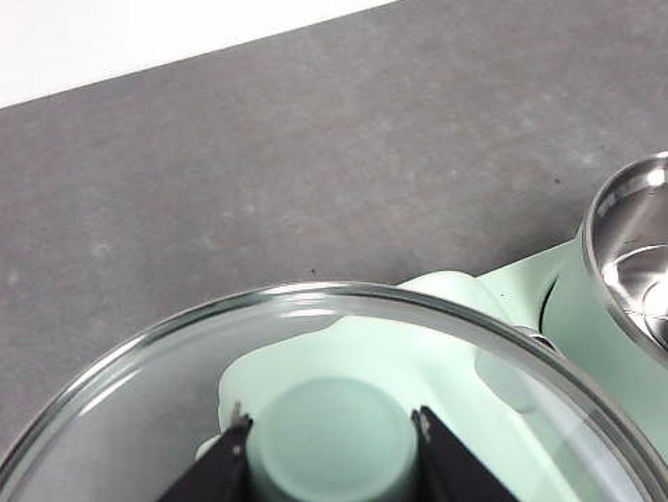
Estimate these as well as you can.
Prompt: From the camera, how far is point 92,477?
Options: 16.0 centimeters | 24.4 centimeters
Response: 16.0 centimeters

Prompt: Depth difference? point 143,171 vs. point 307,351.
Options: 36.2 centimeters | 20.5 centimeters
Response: 36.2 centimeters

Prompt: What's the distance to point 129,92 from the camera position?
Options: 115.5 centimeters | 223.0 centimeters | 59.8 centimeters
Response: 59.8 centimeters

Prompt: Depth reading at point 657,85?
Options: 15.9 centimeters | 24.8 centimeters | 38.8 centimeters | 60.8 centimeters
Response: 60.8 centimeters

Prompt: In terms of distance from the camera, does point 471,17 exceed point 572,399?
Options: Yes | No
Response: Yes

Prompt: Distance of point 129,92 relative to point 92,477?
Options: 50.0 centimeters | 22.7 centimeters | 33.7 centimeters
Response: 50.0 centimeters

